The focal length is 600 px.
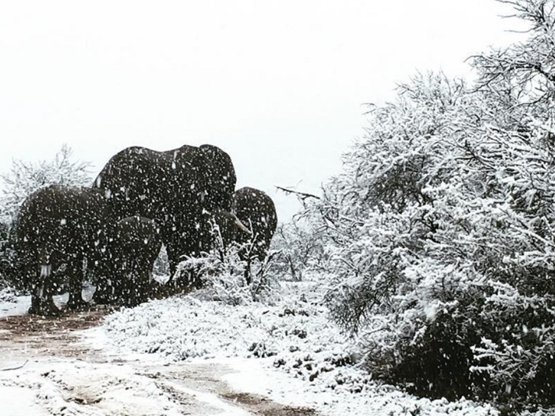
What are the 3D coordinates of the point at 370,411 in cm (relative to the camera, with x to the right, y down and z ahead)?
(126, 274, 808)

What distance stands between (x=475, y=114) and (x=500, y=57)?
116 cm

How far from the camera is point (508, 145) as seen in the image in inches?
304

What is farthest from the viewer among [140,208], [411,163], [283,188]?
[140,208]

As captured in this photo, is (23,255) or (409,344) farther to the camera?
(23,255)

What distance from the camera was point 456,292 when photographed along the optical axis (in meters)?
8.22

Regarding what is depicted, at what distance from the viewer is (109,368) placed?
395 inches

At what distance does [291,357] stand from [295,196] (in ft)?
12.9

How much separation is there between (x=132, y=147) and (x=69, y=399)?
775 inches

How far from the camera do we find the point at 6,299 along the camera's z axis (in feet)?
85.3

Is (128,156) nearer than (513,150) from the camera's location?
No

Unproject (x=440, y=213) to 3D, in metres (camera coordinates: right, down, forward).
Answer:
(2.32, 0.08, 8.54)

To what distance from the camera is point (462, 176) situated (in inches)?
349

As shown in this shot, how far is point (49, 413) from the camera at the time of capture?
655cm

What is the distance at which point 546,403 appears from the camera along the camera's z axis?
24.6ft

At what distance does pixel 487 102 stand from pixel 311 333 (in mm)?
6525

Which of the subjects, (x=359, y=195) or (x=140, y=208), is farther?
(x=140, y=208)

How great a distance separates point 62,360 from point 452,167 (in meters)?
8.11

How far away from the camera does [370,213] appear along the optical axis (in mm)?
9928

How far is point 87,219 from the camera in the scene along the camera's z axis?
2321 cm

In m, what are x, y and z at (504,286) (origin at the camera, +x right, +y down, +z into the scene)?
(2.76, 0.96, 7.29)

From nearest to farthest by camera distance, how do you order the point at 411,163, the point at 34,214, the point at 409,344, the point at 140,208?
the point at 409,344
the point at 411,163
the point at 34,214
the point at 140,208

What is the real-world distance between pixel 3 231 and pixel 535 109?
27064 mm
